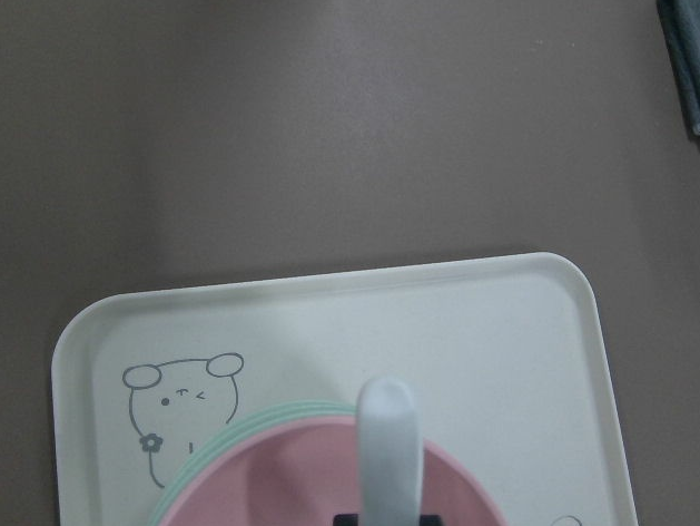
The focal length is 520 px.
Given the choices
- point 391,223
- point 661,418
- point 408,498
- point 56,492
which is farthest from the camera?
point 661,418

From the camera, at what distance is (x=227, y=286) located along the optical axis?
10.96 inches

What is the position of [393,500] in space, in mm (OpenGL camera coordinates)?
(12, -66, -143)

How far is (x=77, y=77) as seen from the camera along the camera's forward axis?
281 millimetres

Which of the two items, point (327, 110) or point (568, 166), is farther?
point (568, 166)

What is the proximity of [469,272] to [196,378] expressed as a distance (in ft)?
0.551

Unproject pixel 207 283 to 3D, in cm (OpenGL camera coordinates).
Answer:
(-7.7, -1.1, -27.8)

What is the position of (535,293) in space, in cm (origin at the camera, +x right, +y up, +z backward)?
(11.7, -1.9, -32.4)

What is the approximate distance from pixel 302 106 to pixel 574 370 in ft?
0.765

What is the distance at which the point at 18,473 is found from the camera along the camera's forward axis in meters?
0.244

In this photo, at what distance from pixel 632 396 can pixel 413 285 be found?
16.3cm

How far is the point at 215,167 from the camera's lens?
0.952 feet

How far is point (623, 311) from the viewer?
1.113 ft

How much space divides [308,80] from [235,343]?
0.529ft

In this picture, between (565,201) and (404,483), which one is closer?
(404,483)

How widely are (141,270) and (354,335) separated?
120mm

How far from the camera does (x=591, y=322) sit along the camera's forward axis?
32.9 centimetres

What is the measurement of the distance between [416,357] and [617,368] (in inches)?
5.43

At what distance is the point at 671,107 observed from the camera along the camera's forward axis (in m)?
0.378

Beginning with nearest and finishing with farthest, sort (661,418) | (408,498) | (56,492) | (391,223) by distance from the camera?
(408,498)
(56,492)
(391,223)
(661,418)

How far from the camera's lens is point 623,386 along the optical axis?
33.0 centimetres

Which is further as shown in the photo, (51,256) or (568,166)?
(568,166)

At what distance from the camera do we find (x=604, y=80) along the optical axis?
0.367 meters
